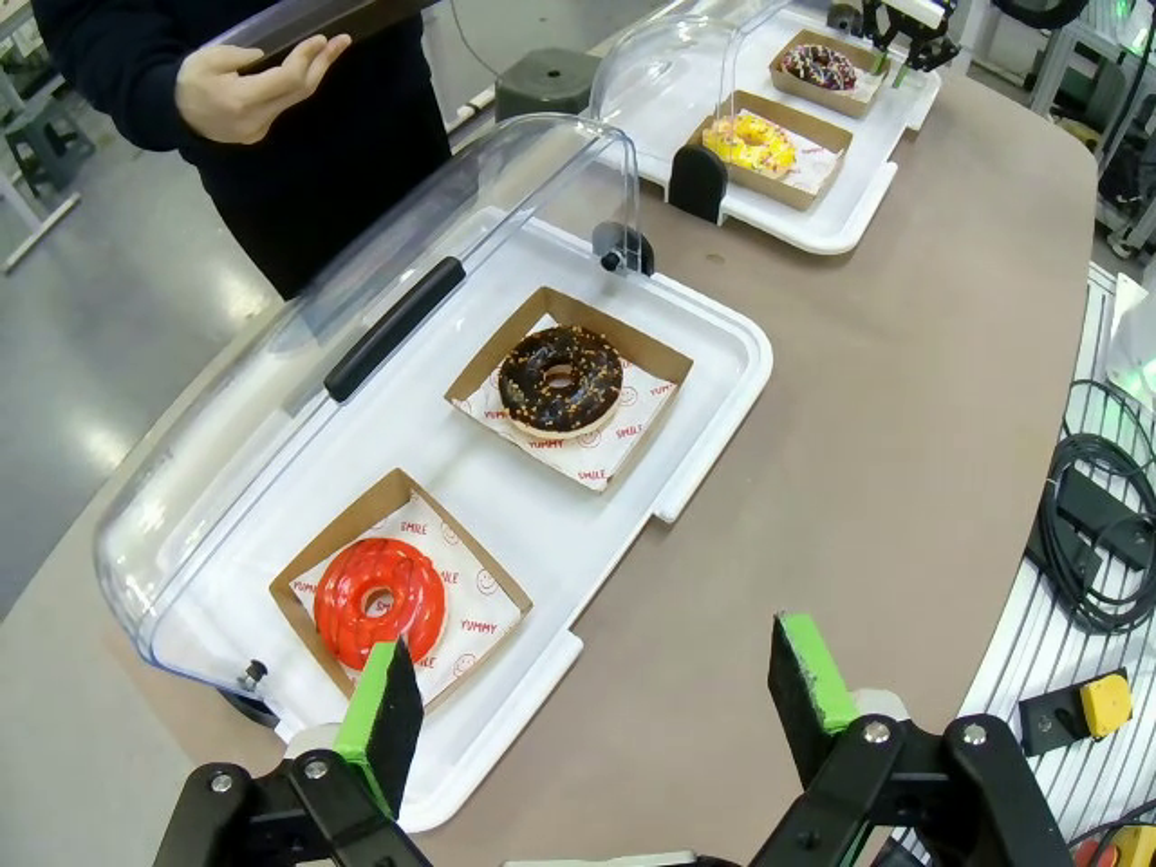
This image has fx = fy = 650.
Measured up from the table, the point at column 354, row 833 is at 34.7 cm.
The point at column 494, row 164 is 18.7 cm above the table.
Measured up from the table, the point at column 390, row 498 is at 2.7 cm.
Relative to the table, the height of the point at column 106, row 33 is 29.9 cm.
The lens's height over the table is 44.4 cm.
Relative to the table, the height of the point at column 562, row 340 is 3.4 cm.
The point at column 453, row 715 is 1.5 cm above the table.
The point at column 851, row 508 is 0.0 cm above the table.
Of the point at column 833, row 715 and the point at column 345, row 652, the point at column 345, row 652 is lower.
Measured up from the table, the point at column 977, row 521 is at 0.0 cm.
